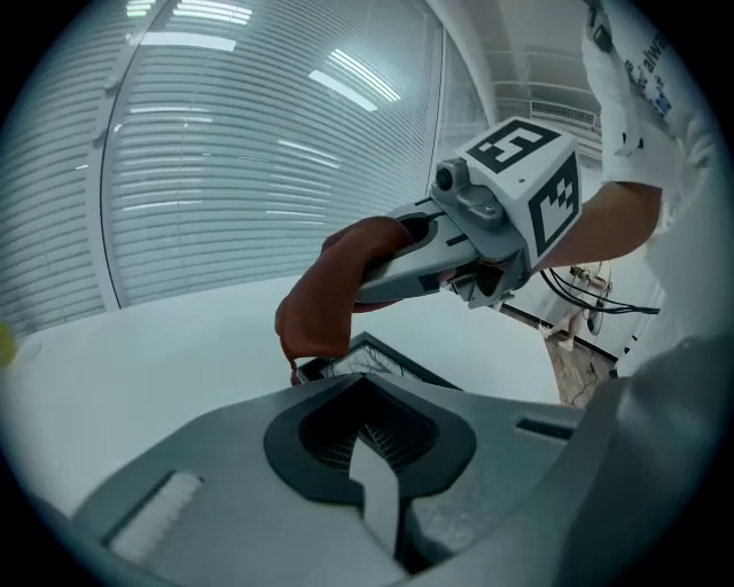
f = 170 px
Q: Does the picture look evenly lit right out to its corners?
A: No, the room is bright, but the corners are black around the round fisheye view.
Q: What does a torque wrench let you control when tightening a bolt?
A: How much turning force is applied
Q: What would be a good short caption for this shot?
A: Marked gripper holding a brown cloth
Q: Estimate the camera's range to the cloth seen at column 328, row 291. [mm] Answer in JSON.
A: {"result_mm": 125}
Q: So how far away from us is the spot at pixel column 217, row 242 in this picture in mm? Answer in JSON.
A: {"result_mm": 310}
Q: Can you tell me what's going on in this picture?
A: A person at a white table uses a hand-held gripper with black-and-white markers to hold a reddish-brown cloth above a dark-framed object, in front of windows with blinds.
